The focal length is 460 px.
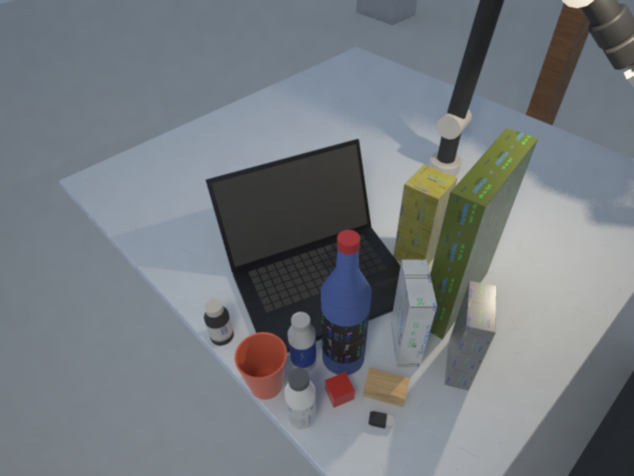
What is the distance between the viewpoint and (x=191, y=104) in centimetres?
269.4

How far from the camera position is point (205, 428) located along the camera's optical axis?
4.501 ft

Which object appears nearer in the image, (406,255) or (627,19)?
(627,19)

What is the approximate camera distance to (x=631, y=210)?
108.4 centimetres

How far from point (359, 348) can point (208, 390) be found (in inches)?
33.98

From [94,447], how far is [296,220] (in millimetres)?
950

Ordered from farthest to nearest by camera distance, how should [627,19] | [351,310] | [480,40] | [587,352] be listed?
1. [480,40]
2. [587,352]
3. [627,19]
4. [351,310]

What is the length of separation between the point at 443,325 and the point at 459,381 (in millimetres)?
100

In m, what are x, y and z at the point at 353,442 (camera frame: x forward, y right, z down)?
(0.724, 0.056, 0.318)

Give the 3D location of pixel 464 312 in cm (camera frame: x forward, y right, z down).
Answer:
(71.5, 22.6, 11.4)

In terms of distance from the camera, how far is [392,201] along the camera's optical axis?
3.671 ft

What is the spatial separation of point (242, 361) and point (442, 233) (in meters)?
0.377

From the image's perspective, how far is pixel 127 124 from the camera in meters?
2.550

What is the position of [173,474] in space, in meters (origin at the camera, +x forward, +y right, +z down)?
(1.285, -0.398, 0.653)

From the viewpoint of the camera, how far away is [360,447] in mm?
719

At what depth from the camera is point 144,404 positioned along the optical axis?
142.8cm

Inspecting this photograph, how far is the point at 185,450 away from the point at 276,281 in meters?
0.716

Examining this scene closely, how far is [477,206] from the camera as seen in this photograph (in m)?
0.626

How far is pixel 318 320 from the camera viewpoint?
870 millimetres

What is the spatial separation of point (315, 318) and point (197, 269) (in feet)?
0.932

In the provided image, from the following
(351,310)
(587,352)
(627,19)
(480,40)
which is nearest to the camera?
(351,310)

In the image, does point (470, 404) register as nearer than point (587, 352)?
Yes

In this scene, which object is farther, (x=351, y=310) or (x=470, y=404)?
(x=470, y=404)
